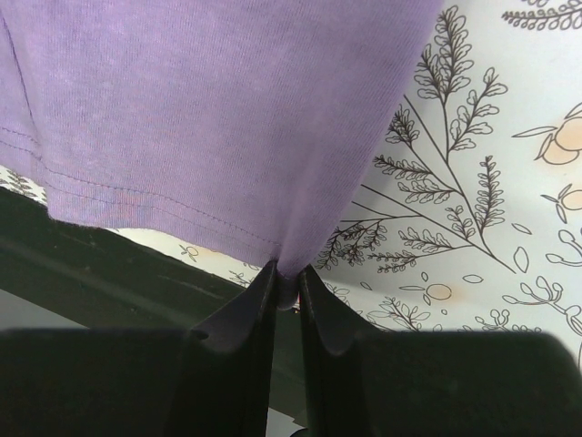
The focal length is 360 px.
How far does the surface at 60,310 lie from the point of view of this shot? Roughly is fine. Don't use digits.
twenty-six centimetres

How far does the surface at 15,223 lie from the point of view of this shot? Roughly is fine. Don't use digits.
twenty centimetres

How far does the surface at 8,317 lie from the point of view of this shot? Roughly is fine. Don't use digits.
thirty-one centimetres

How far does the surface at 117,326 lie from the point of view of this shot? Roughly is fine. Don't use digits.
twenty-five centimetres

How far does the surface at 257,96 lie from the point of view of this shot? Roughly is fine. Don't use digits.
eleven centimetres

